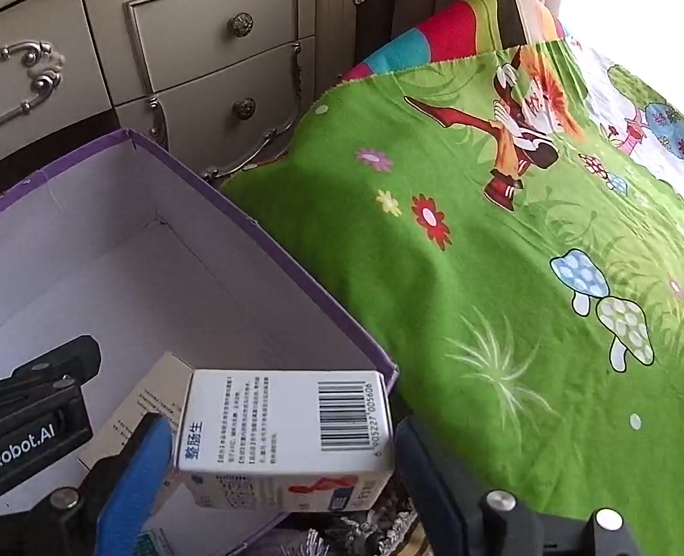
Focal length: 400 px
Say which is nearer to the lens: pixel (400, 303) or pixel (434, 84). Use a full sentence. -> Comparing how far pixel (400, 303) and pixel (434, 84) are from the camera, the nearer is pixel (400, 303).
Which sits closer to the camera, pixel (36, 135) or pixel (487, 431), in this frame? Use a full sentence. -> The nearer to the camera, of pixel (36, 135) and pixel (487, 431), is pixel (487, 431).
How far is pixel (528, 319) from me, looking through this camera? Use a full sentence. -> Seen from the camera, pixel (528, 319) lies at a depth of 0.214 metres.
Compare the depth of pixel (509, 497) and pixel (52, 130); which is closer to the camera? Use a full sentence. -> Weighing pixel (509, 497) against pixel (52, 130) for camera distance, the nearer is pixel (509, 497).
Please estimate how far pixel (487, 431) lies from pixel (400, 303). Use a full sentence. -> Between pixel (487, 431) and pixel (400, 303), the distance is 0.077 metres.
What is the direct line distance between pixel (528, 319) and pixel (434, 84)? Use a full sentence. -> As the crow flies, pixel (528, 319) to pixel (434, 84) is 0.211 metres.
